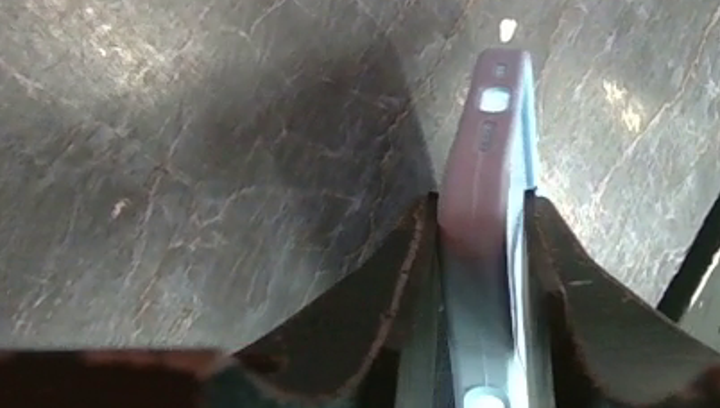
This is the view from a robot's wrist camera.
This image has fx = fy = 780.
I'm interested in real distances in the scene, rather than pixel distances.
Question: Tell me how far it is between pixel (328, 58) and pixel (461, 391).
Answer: Roughly 0.08 metres.

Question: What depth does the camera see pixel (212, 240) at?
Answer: Roughly 0.17 metres.

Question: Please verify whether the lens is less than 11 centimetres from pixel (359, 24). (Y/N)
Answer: N.

